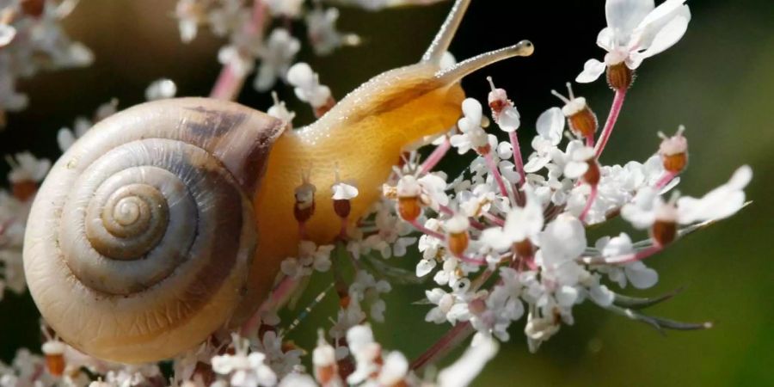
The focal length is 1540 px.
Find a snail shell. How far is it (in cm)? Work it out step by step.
Location: (148, 227)
Opposite edges: (70, 343), (233, 103)
Apparent size = √((233 − 70)² + (343 − 103)²) = 290 px
True size ≈ 1.3 cm
Depth = focal length × true size / apparent size = 1540 × 1.3 / 290 = 6.9 cm
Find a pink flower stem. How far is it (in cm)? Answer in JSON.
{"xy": [611, 120], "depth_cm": 6.7}
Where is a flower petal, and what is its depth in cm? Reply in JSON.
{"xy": [666, 33], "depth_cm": 6.7}
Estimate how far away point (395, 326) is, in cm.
8.6
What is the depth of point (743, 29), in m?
0.095
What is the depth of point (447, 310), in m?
0.066
